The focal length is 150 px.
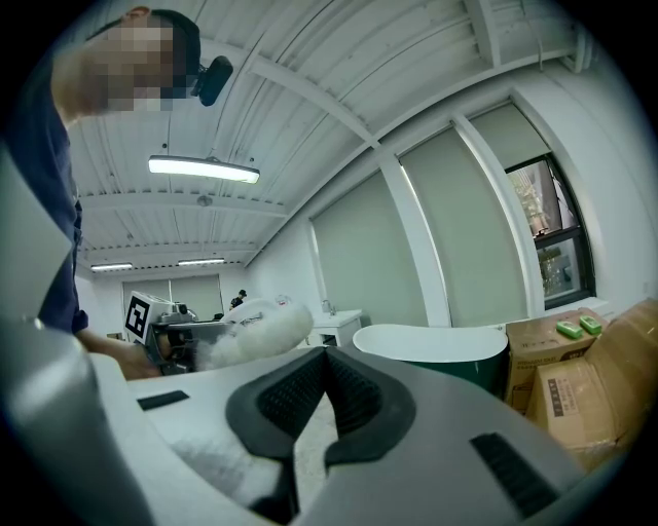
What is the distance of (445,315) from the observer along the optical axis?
1.222 m

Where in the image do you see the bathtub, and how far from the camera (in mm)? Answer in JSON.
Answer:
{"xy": [433, 345], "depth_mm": 1210}

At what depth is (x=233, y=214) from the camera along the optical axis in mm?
2433

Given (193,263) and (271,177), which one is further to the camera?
(193,263)

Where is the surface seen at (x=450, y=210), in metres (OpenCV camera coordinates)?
(1.183, -0.557, 1.236)

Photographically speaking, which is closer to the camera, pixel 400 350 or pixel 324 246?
pixel 400 350

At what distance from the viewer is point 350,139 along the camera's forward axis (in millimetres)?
1560

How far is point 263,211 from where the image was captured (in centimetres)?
233.9

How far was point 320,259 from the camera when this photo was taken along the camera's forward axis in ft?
8.484

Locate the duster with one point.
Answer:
(257, 327)

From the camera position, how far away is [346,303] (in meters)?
2.220

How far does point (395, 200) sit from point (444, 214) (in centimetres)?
53.0

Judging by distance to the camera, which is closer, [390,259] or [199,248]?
[390,259]

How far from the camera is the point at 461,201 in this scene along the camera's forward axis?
115.4 cm

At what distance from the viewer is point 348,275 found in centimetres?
219.2

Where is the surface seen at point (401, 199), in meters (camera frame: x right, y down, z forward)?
(0.768, -0.718, 1.489)

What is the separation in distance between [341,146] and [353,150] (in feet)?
0.672

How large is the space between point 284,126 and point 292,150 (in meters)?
0.336

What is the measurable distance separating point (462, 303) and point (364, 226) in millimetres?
1419
